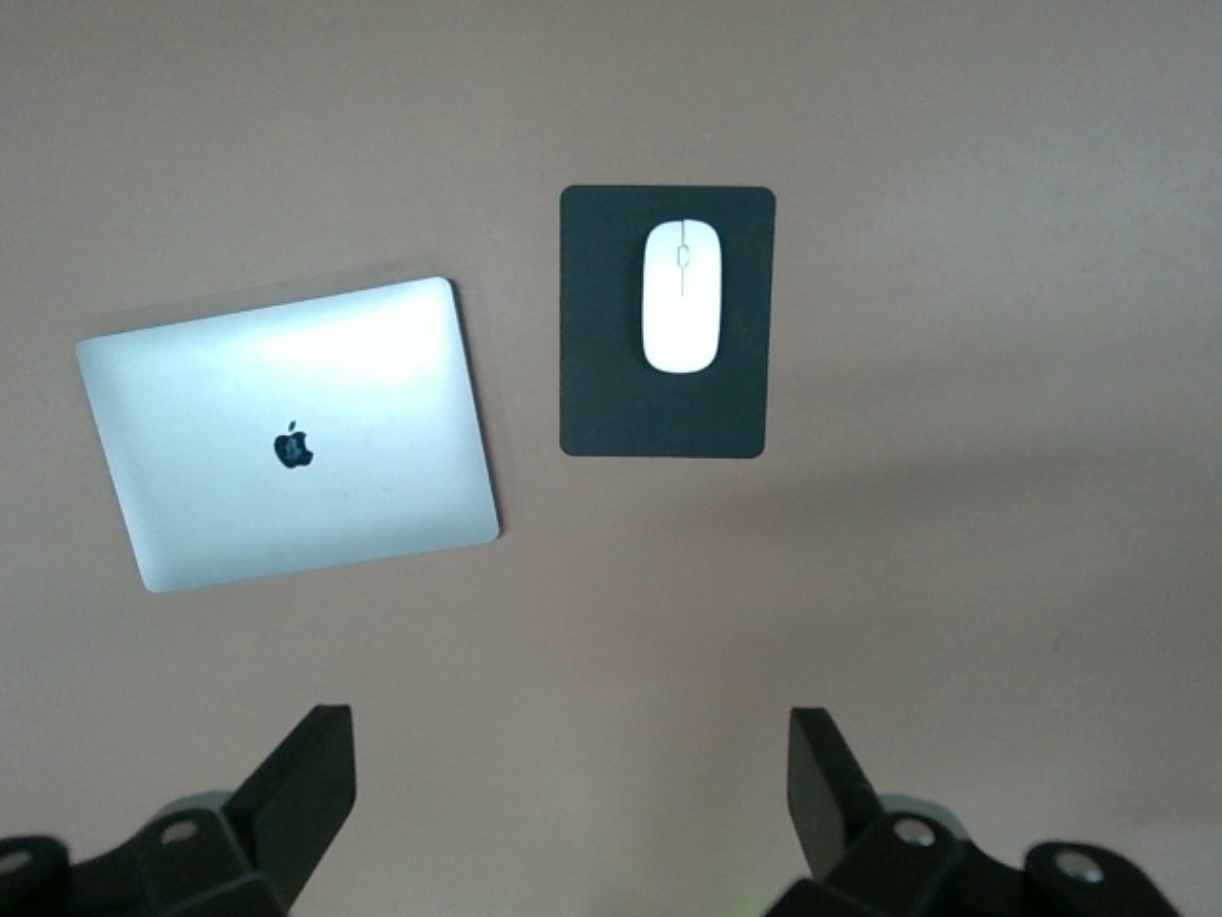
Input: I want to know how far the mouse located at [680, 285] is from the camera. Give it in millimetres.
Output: 554 millimetres
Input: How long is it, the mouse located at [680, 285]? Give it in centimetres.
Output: 11.3 centimetres
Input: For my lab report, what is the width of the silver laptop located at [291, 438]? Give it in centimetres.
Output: 21.2 centimetres
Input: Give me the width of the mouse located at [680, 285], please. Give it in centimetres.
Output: 5.9 centimetres
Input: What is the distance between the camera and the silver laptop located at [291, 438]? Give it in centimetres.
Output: 59.1 centimetres
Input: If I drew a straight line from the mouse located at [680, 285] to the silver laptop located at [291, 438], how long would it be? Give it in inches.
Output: 13.0 inches
